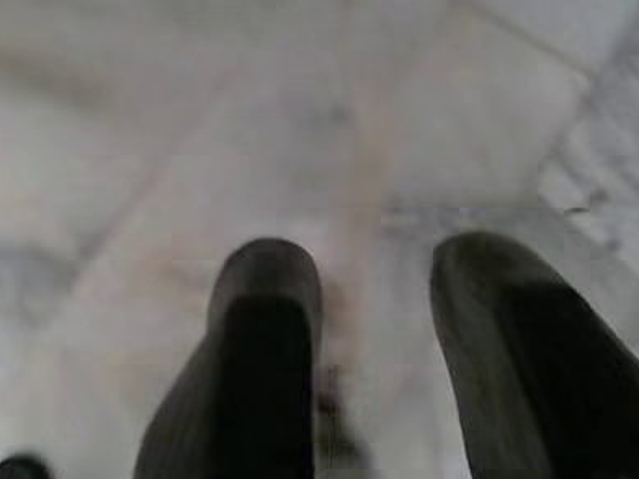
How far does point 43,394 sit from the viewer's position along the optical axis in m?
0.63

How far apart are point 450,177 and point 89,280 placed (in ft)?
1.22

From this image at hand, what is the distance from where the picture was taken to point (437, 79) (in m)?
0.67

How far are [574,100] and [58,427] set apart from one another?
23.83 inches

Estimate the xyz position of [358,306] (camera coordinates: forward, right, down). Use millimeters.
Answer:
(652, 37, 66)

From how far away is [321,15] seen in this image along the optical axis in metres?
0.68

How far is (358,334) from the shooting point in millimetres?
651

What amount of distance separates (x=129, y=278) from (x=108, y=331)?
0.180ft

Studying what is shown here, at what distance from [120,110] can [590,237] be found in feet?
1.60

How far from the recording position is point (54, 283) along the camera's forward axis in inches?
25.33

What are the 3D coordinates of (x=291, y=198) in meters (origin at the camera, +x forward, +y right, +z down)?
(0.656, -0.028, -0.040)

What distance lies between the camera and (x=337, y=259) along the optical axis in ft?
2.14

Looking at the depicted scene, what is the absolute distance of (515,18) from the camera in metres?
0.69

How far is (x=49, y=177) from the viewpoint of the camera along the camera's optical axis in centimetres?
65.4

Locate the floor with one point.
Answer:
[48,87]
